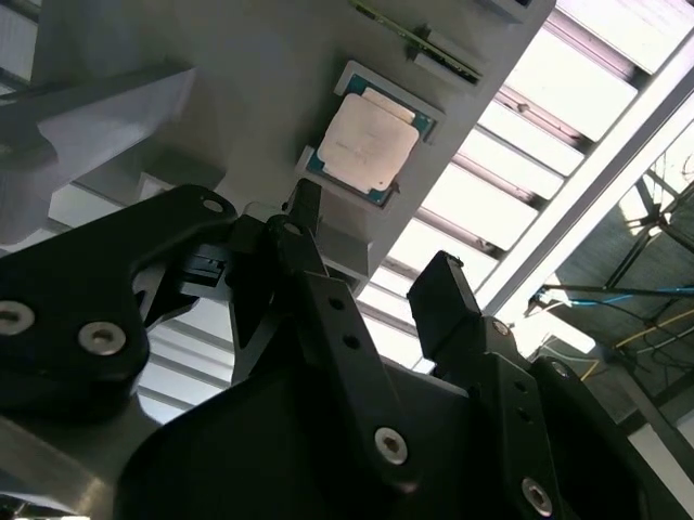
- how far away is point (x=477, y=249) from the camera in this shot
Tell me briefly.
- From the viewpoint of this photo, point (x=477, y=249) is 0.276 metres away.
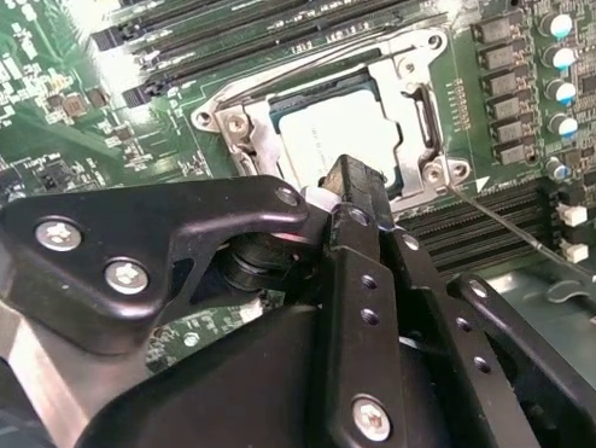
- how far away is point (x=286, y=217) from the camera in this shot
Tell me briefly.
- From the viewpoint of this photo, point (x=286, y=217) is 0.110 metres away.
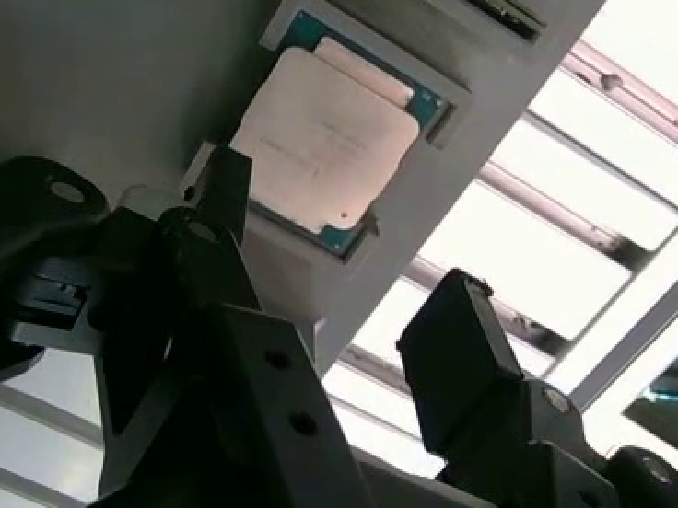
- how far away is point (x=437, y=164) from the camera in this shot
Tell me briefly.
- From the viewpoint of this photo, point (x=437, y=164) is 0.218 metres away.
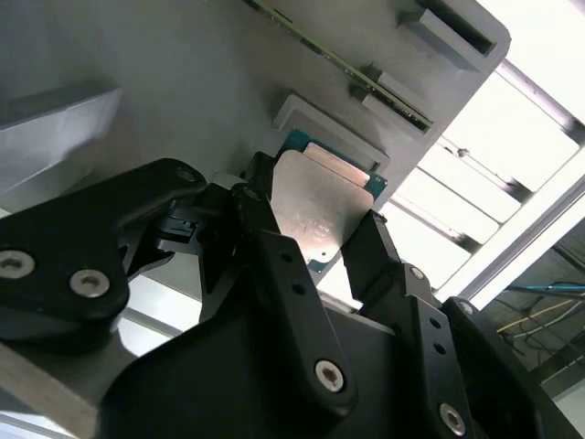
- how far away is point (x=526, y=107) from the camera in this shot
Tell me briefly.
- From the viewpoint of this photo, point (x=526, y=107) is 0.180 metres away.
